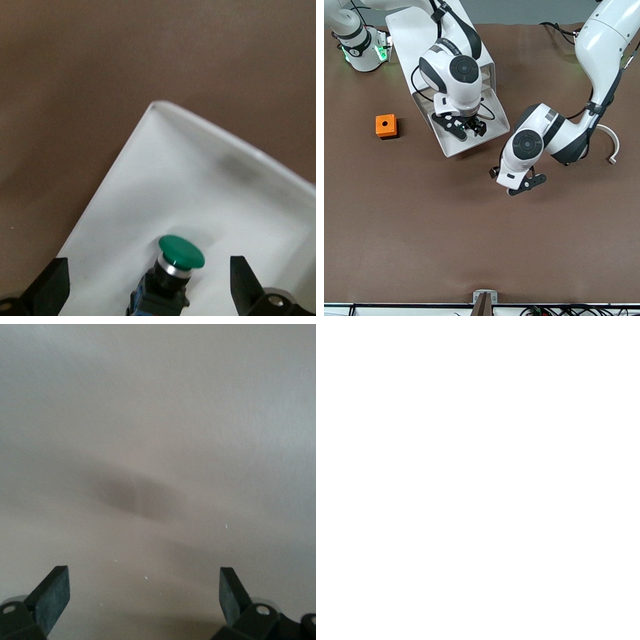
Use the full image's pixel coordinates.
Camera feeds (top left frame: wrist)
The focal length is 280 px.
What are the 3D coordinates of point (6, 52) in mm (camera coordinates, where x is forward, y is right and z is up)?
(277, -150, 105)

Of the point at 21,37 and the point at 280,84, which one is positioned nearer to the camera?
the point at 21,37

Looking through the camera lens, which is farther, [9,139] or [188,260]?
[9,139]

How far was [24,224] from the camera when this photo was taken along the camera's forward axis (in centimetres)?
29.9

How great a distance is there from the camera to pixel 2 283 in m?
0.30

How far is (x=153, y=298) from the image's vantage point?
253mm

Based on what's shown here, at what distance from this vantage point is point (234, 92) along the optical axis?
0.985ft

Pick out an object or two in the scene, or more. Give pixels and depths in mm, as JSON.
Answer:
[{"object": "green button", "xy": [173, 274], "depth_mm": 255}]

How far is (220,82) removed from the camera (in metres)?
0.30

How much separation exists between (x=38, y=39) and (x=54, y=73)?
0.04 m

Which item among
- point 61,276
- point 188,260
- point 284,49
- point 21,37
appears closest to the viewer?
point 61,276

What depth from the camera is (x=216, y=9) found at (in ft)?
0.94

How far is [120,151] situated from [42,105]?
92 millimetres

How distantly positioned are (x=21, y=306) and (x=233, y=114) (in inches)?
10.33

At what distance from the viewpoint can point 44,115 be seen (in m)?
0.29

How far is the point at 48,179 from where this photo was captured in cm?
29.5

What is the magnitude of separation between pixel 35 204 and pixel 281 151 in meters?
0.28

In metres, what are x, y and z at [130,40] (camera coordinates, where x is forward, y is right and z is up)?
(0.286, -0.028, 0.122)
